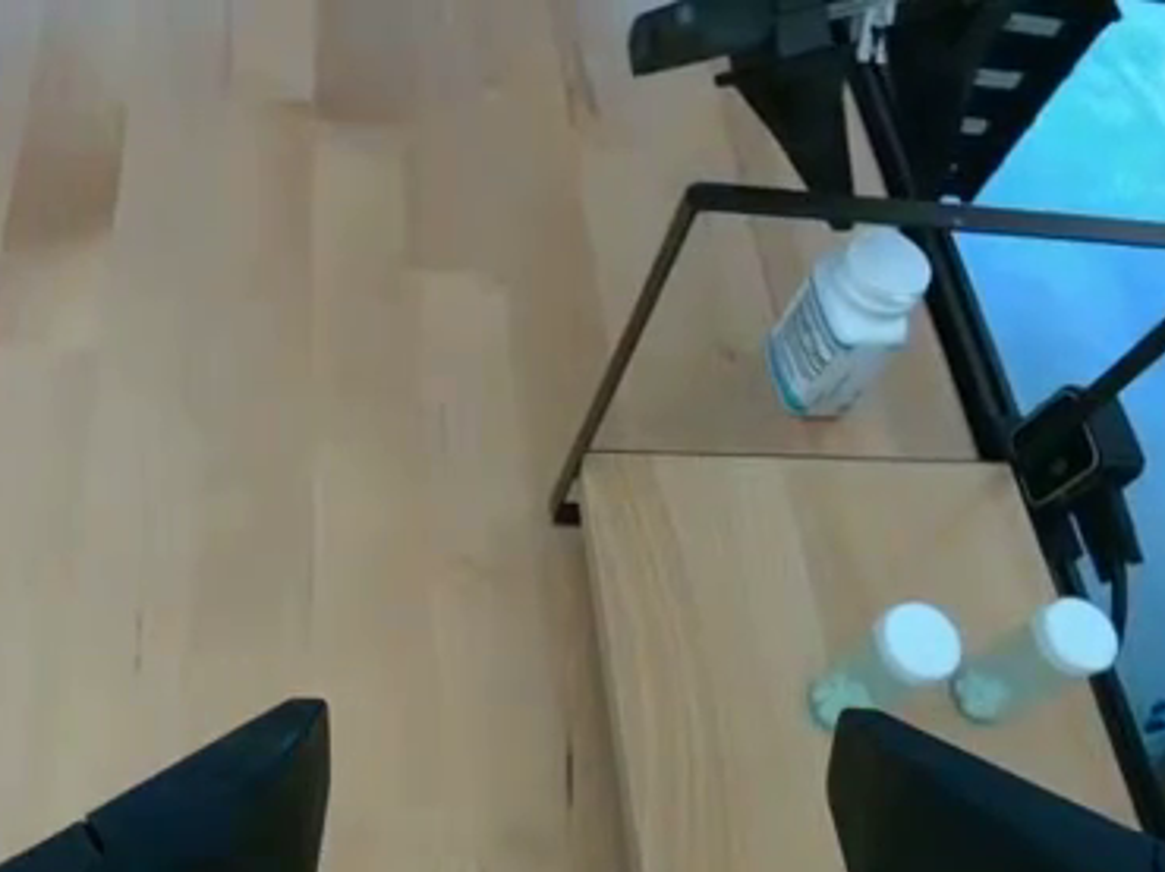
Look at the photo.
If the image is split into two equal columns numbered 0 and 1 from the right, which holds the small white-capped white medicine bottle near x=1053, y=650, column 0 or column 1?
column 0

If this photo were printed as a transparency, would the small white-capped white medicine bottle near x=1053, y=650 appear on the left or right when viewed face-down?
left

